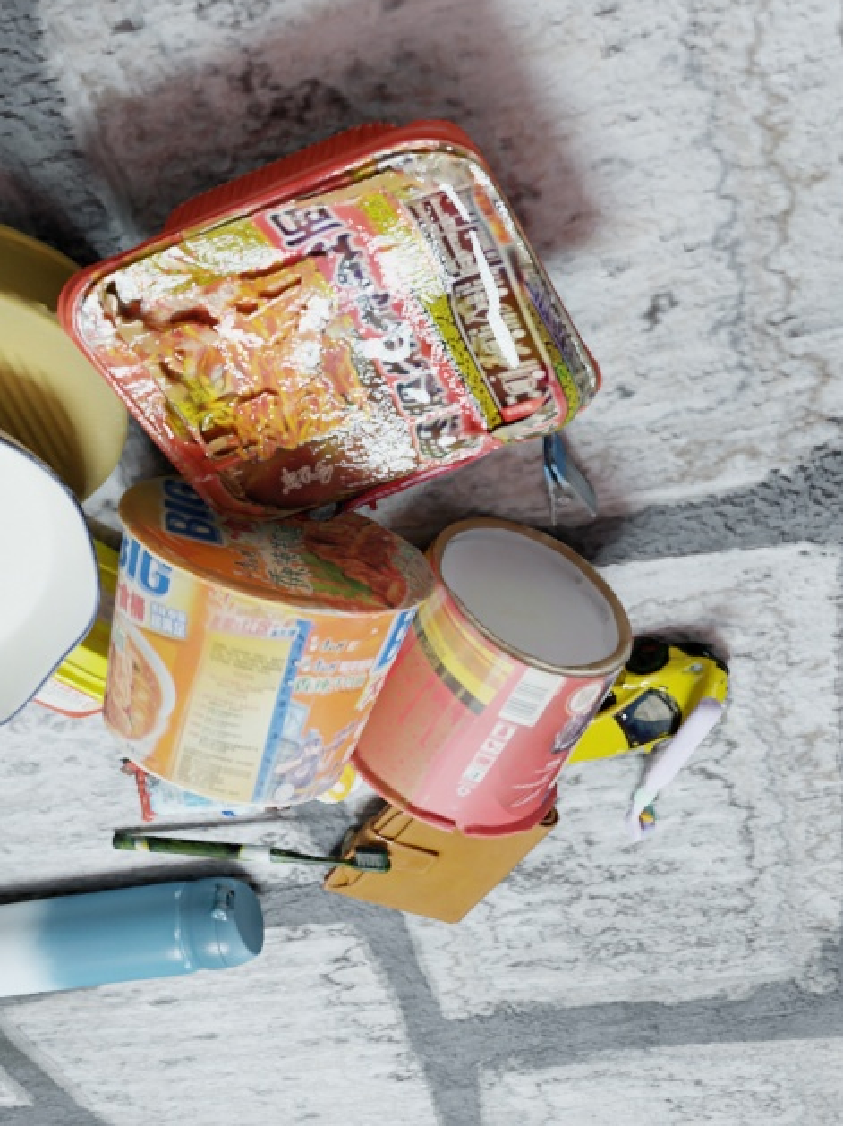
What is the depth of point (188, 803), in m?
1.00
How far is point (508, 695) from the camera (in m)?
0.77
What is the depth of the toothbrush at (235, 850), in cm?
105.1
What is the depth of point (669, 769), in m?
0.92
